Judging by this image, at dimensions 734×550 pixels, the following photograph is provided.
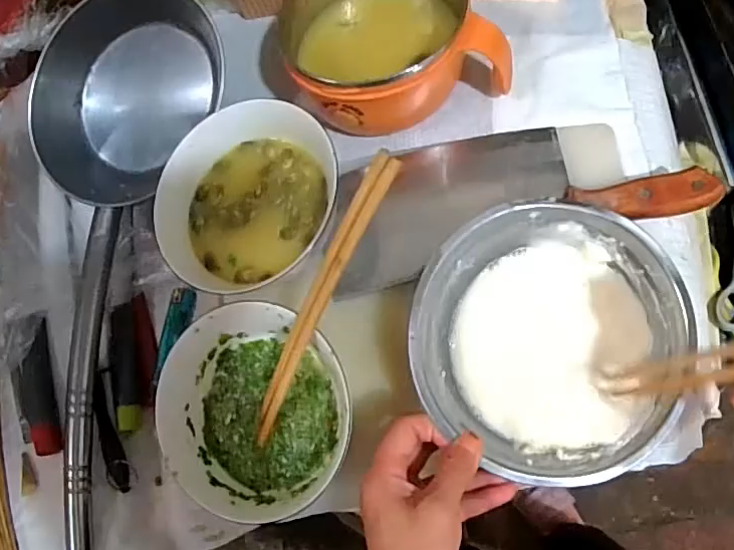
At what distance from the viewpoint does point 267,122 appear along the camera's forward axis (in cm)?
45.0

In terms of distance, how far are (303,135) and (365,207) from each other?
0.445ft

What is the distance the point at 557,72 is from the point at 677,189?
0.15 metres

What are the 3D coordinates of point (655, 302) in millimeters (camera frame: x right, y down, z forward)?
(195, 17, 387)

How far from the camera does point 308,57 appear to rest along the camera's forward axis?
48.6 centimetres

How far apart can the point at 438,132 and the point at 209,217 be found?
0.19 metres

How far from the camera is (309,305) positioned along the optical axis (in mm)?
379

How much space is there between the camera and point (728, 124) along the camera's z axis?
520 millimetres

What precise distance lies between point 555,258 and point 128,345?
0.35 meters

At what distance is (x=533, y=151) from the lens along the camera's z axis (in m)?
0.45

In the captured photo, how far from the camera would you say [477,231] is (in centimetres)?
39.5

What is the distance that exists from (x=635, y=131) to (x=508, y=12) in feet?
0.52

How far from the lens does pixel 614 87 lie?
0.47 metres

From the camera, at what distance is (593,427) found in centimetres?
38.8

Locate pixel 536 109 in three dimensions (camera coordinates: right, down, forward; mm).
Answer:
(129, -135, 476)

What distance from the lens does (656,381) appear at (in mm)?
372

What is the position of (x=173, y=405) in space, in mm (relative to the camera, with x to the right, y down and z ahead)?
(-138, 81, 405)
